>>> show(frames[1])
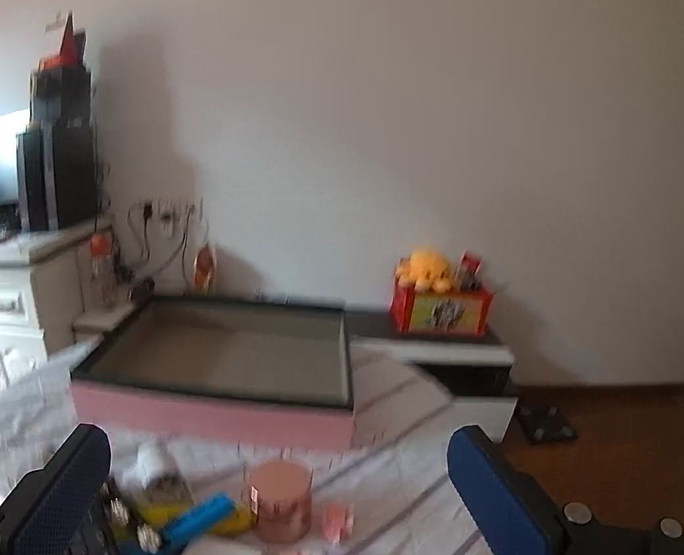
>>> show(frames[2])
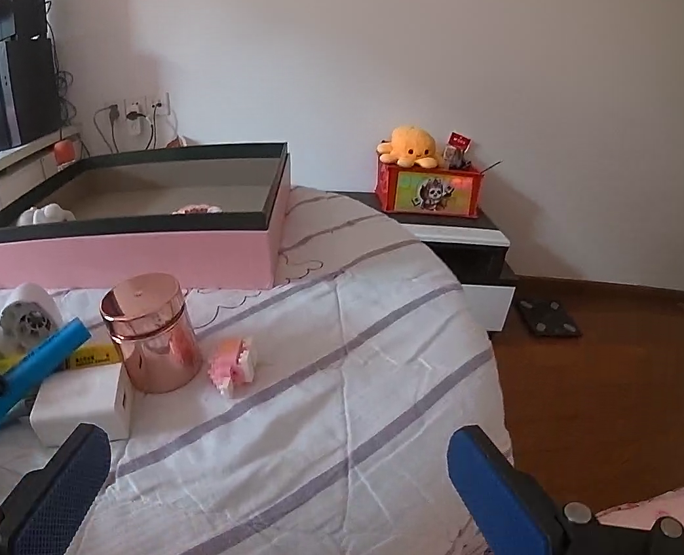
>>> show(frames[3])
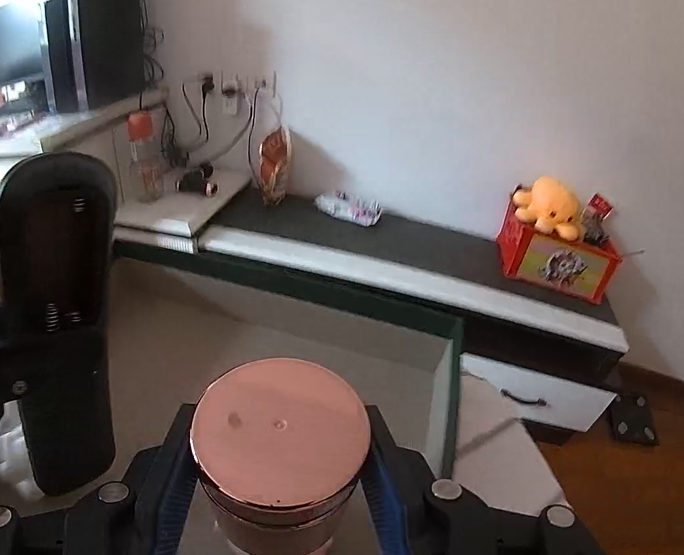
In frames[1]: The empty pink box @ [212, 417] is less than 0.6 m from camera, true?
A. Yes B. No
A
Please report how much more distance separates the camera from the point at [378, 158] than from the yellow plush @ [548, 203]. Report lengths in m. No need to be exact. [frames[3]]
0.2 m.
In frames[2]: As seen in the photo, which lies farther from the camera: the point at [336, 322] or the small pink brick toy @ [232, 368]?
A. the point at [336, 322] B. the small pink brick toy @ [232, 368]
A
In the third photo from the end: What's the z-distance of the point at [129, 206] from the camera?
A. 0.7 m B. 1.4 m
B
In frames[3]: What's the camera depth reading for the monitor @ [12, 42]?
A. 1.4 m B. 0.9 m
B
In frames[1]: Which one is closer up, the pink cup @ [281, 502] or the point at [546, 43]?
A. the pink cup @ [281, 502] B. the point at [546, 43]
A
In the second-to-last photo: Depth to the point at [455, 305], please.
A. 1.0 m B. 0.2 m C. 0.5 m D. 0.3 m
D
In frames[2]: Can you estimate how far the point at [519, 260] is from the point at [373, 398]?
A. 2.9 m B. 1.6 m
B
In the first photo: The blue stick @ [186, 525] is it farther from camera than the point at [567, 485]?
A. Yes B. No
B
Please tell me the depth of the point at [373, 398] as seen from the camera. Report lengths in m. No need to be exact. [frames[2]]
0.2 m.
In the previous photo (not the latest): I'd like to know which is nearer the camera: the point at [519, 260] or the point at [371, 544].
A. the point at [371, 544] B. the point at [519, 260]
A
